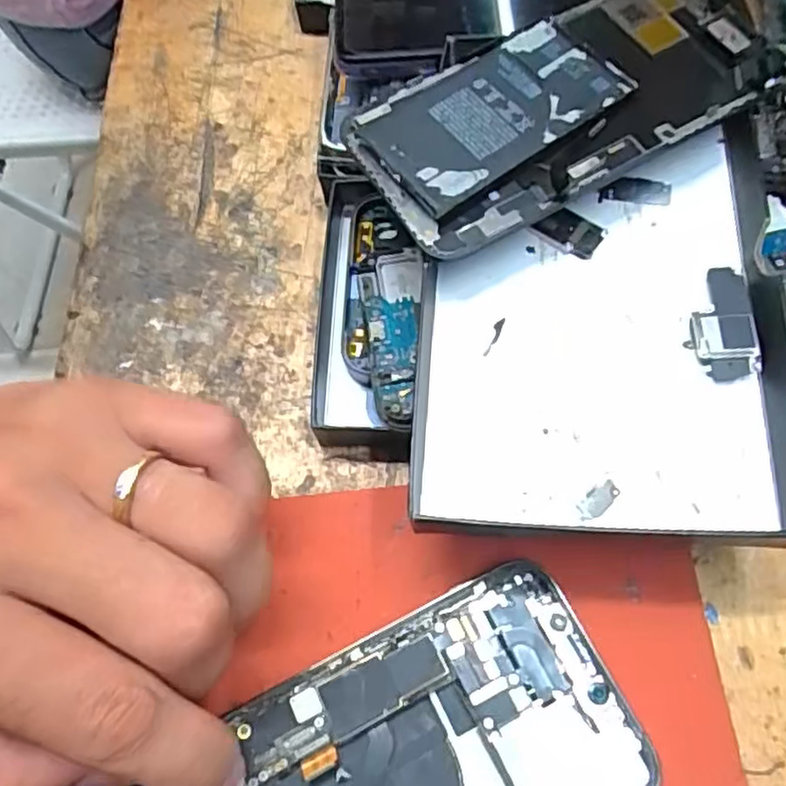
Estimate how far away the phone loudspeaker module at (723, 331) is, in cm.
20.6
